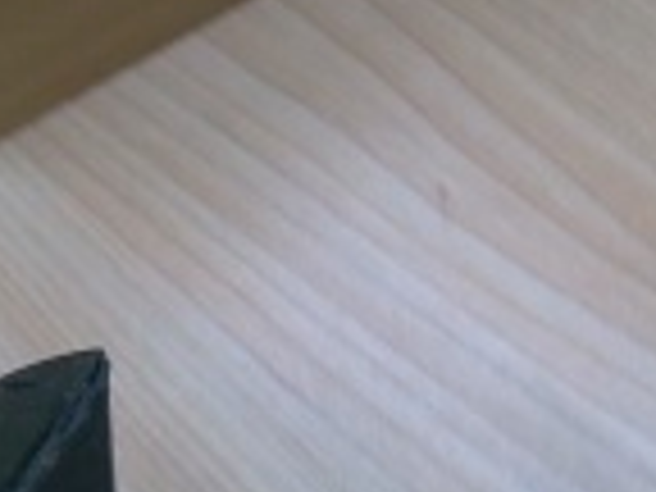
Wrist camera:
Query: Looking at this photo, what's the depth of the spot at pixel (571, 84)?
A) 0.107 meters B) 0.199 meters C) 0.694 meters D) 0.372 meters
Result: B
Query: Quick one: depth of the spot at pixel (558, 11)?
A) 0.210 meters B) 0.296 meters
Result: A
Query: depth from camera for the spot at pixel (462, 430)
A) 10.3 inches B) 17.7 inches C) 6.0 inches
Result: C
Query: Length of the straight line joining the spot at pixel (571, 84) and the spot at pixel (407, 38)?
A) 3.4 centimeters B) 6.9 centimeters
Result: A
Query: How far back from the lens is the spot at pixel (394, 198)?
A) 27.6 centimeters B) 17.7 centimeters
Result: B
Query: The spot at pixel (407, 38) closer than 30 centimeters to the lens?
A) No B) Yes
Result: B
